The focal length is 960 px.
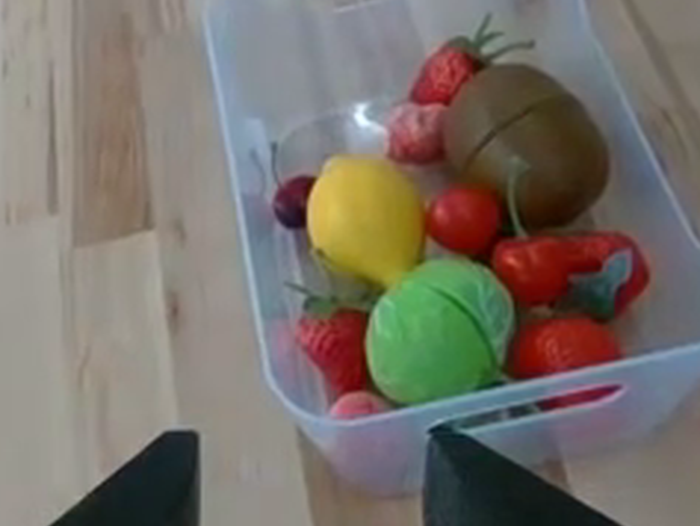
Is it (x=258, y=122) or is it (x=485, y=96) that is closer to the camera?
(x=485, y=96)

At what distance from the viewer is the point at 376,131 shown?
0.415m

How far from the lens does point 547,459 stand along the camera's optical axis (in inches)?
12.91

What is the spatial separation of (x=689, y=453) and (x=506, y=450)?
0.062 meters

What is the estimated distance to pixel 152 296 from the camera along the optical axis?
384 mm

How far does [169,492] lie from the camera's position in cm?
8.5

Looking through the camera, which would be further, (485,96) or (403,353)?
(485,96)

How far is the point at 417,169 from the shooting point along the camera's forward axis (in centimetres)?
38.8

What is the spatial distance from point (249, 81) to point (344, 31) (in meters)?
0.050

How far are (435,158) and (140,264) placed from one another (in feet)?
0.419

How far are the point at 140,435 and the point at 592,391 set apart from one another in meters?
0.164

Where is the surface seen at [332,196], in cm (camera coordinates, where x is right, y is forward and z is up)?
(-0.7, 35.2, 2.4)

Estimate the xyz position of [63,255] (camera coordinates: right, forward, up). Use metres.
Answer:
(-0.123, 0.401, 0.003)

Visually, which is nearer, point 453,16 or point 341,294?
point 341,294

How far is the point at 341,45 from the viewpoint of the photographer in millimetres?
445

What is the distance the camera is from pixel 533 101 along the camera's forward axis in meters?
0.346

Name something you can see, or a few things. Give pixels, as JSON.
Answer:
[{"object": "clear tupperware", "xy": [477, 190]}]

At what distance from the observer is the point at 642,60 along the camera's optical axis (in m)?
0.418
